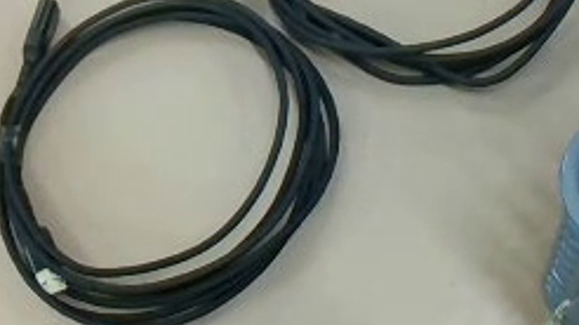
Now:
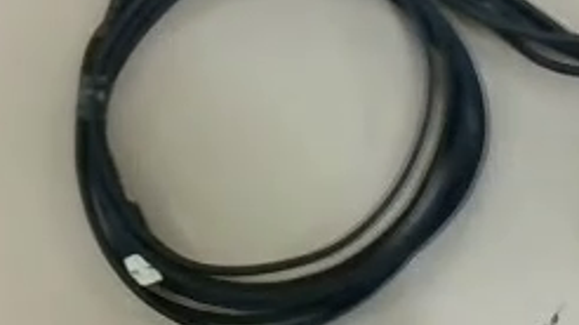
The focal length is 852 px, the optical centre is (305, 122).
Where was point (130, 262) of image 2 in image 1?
[41, 276]
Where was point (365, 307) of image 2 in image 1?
[245, 294]
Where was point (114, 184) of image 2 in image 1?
[27, 214]
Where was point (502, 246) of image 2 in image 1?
[361, 234]
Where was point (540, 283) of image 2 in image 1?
[398, 263]
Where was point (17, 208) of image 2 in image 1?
out of view
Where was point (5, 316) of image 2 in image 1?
out of view
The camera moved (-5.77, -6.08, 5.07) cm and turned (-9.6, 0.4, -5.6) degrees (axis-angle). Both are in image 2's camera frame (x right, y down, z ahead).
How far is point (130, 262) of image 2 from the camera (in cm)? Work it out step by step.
In image 1: (41, 276)
Lens distortion: too large to triangulate
Depth ≈ 33.1 cm
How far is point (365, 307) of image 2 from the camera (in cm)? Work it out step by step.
In image 1: (245, 294)
Lens distortion: small
Corrected for the turn = (245, 294) rotated by (9.6, -0.4, 5.6) degrees = (231, 142)
Shift in y = 142 - 307 = -165 px
Pixels from centre = 142 - 122 = 20 px
Depth = (focal length × move down - pixels from centre × move ahead) / shift = (852 × (-6.08) - 20 × 5.07) / (-165) = (-5180.16 - 101.4) / (-165) = -5281.56 / (-165) = 32.0 cm
